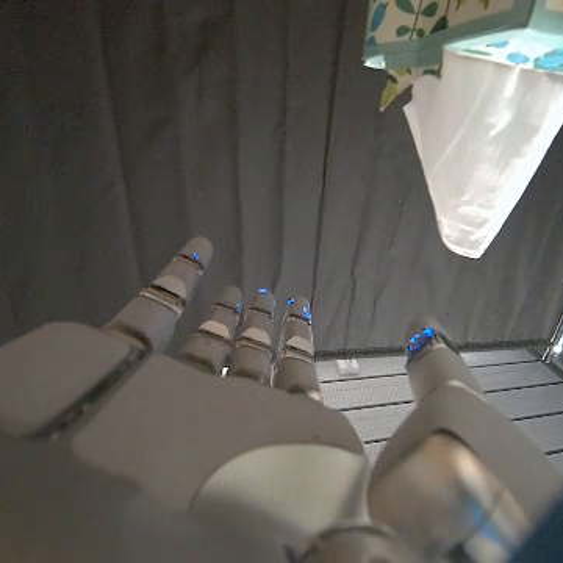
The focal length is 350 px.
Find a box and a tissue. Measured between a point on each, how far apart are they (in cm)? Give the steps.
Box: at (534, 32), depth ≈ 10.7 cm
Tissue: at (485, 139), depth ≈ 14.3 cm
Offset in the image plane ≈ 1.7 cm
Depth offset = 14.3 - 10.7 = 3.6 cm
Distance = √(offset in the image plane² + depth offset²) = √(1.7² + 3.6²) = 4.0 cm
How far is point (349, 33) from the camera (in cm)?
60.6
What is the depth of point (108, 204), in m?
0.627
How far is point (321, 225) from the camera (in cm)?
73.7
